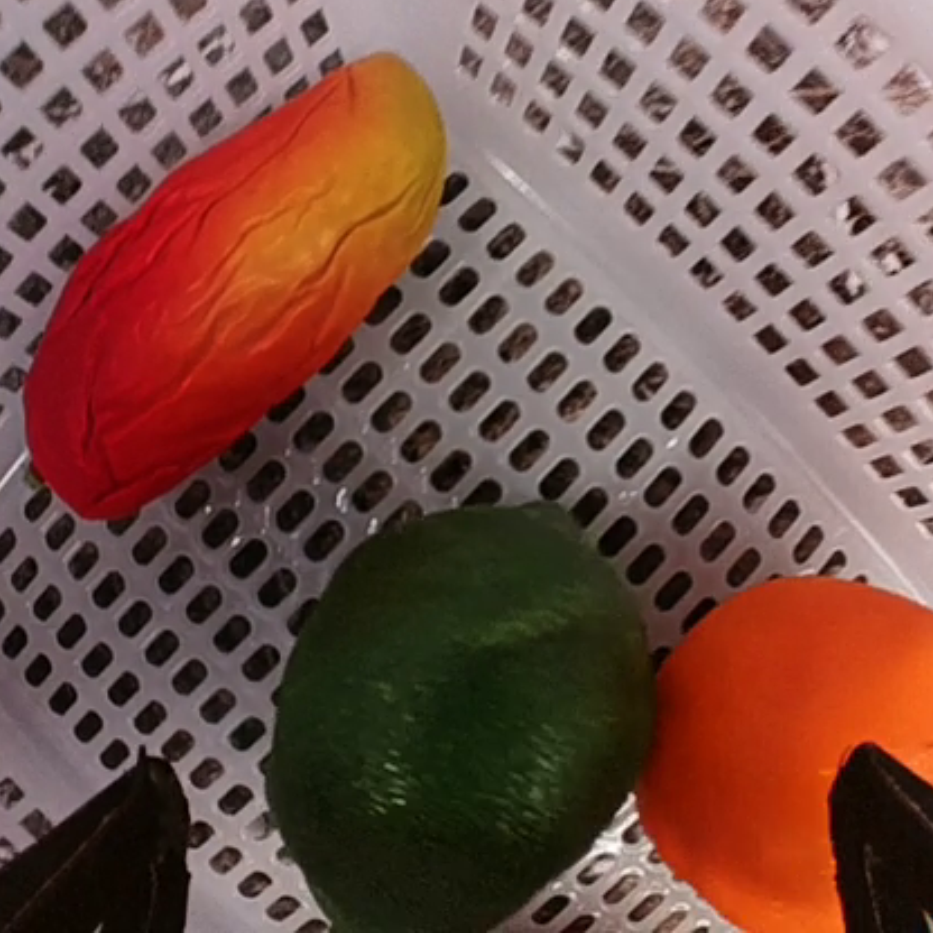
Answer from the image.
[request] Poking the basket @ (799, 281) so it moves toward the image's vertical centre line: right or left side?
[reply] Right
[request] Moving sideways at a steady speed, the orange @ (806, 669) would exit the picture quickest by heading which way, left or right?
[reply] Right
